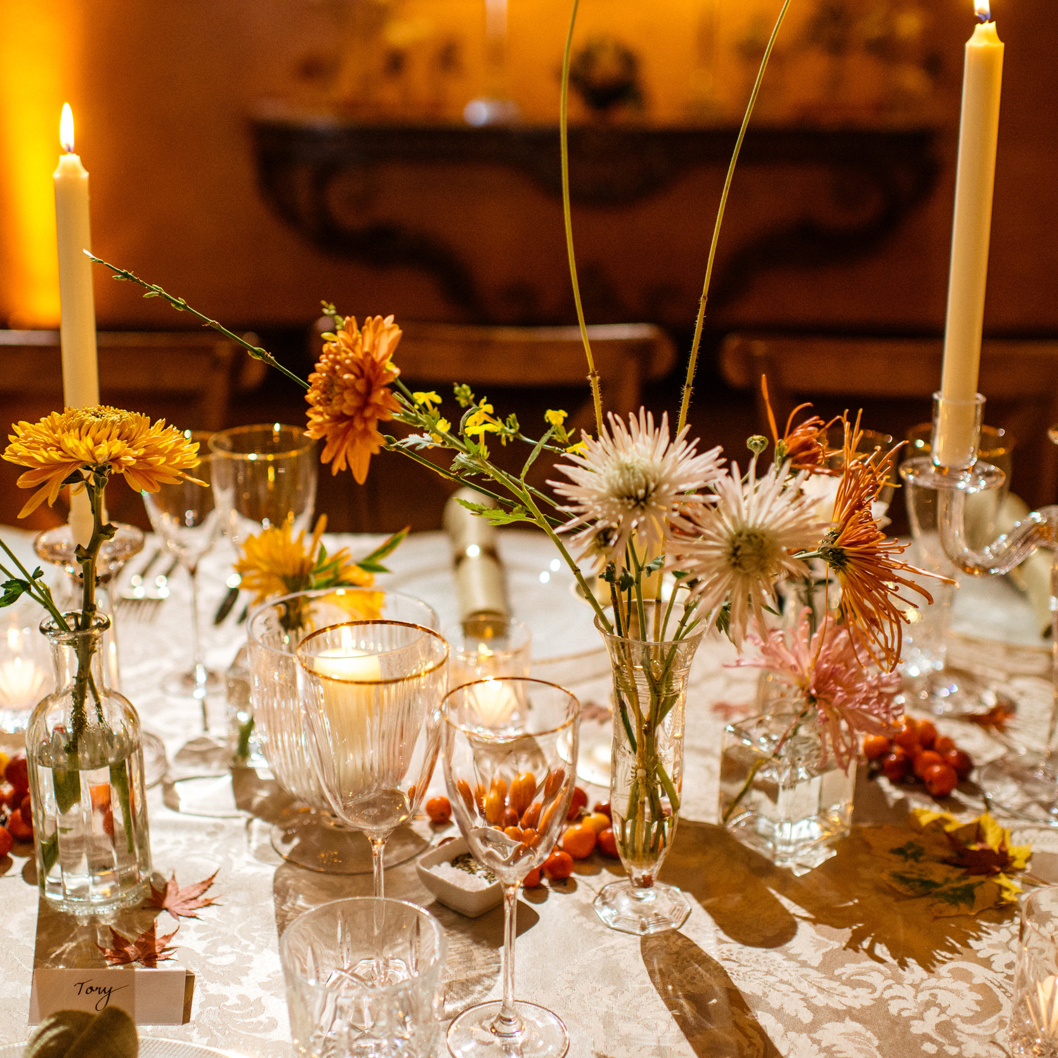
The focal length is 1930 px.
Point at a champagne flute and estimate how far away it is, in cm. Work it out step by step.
Pixel: (188, 546)
Edge pixels: (191, 432), (207, 736)
Span in pixels = sqrt((207 - 191)^2 + (736 - 432)^2) = 304 px
Physical span: about 21.0 cm
Distance = focal length * physical span / span in pixels = 1930 * 21.0 / 304 = 133.3 cm
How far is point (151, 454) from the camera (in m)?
1.02
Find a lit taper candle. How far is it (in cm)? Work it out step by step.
Pixel: (77, 300)
Edge pixels: (64, 103), (83, 545)
Span in pixels = sqrt((83 - 64)^2 + (545 - 103)^2) = 442 px
Physical span: about 26.7 cm
Distance = focal length * physical span / span in pixels = 1930 * 26.7 / 442 = 116.6 cm
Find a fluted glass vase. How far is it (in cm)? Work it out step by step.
Pixel: (646, 779)
Edge pixels: (640, 932), (649, 640)
Span in pixels = sqrt((649 - 640)^2 + (932 - 640)^2) = 292 px
Physical span: about 16.2 cm
Distance = focal length * physical span / span in pixels = 1930 * 16.2 / 292 = 107.1 cm
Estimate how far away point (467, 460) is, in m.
1.00
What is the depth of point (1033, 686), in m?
1.40
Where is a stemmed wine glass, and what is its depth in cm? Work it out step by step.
Pixel: (375, 722)
Edge pixels: (372, 621), (378, 894)
Span in pixels = sqrt((378 - 372)^2 + (894 - 621)^2) = 273 px
Physical span: about 14.8 cm
Distance = focal length * physical span / span in pixels = 1930 * 14.8 / 273 = 104.6 cm
